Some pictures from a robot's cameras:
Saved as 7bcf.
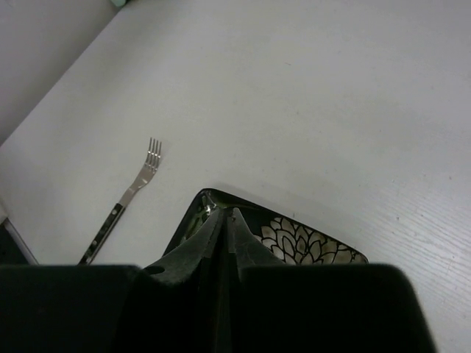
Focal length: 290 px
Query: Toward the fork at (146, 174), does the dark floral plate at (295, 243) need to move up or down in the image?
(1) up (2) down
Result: 1
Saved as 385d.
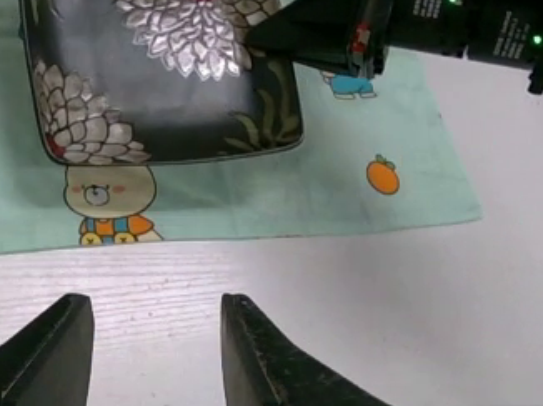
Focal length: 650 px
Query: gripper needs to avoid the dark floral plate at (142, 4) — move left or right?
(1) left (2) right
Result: 2
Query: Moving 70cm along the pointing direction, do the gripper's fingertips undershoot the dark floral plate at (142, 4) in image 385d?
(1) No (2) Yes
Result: 1
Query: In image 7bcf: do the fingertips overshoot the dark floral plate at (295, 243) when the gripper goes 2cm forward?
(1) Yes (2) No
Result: 2
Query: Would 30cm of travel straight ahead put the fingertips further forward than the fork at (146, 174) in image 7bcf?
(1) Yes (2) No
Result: 1
